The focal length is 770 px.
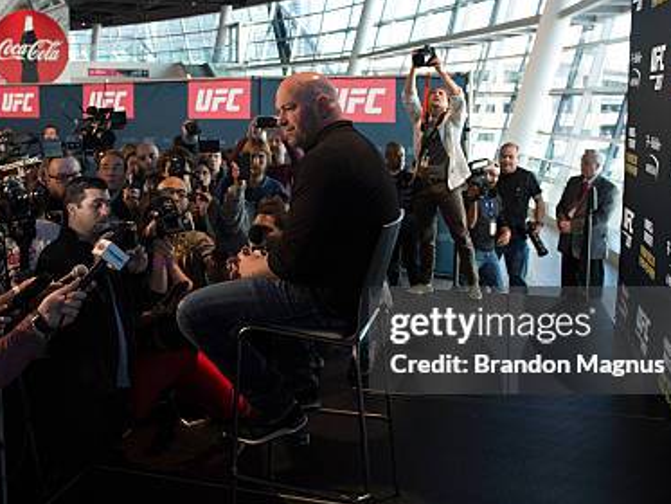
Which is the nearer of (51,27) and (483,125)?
(51,27)

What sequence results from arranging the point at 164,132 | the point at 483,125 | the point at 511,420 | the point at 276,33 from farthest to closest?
the point at 276,33 > the point at 483,125 > the point at 164,132 > the point at 511,420

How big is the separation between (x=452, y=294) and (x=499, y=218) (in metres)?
0.72

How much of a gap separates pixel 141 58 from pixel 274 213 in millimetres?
34687

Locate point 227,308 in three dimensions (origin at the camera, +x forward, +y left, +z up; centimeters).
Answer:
(259, 36, -19)

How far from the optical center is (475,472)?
131 inches

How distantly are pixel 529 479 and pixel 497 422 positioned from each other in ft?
1.92

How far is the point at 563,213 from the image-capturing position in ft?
20.6

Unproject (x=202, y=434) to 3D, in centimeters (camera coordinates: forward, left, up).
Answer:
(358, 62, -85)

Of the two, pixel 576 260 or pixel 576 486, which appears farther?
pixel 576 260

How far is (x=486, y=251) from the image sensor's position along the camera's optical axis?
6425mm

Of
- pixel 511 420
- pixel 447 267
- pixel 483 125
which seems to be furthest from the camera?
pixel 483 125

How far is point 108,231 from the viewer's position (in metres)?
2.76

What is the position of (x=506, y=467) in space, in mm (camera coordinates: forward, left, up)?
(3393, -719, -911)

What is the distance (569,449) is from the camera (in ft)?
11.8

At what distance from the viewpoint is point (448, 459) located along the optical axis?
344cm

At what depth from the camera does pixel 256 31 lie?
27629mm

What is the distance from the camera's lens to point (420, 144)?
6.09m

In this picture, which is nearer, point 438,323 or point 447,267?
point 438,323

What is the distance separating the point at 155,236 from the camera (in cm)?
310

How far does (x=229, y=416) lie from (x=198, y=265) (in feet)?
2.67

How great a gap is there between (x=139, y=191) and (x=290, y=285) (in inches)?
113

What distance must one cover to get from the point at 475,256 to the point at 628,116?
183cm
